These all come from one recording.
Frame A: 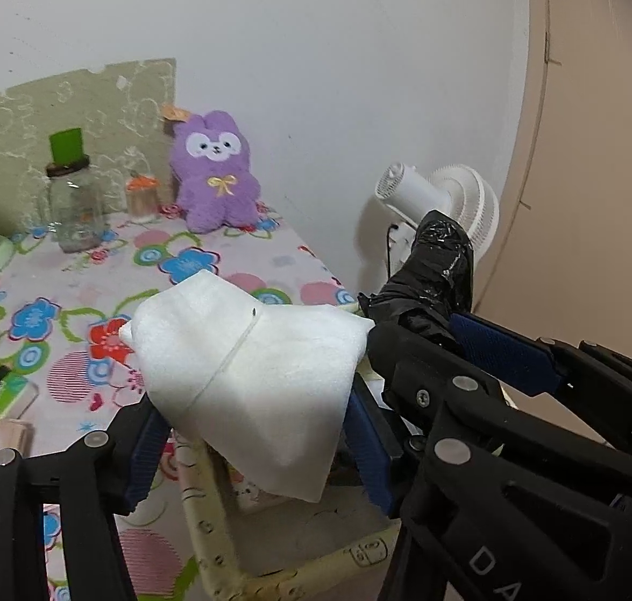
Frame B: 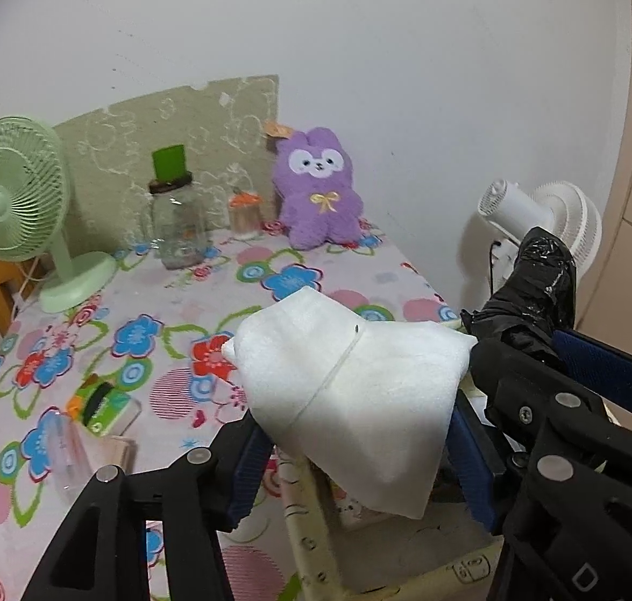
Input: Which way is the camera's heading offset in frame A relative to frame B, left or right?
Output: right
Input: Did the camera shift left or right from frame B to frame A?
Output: right
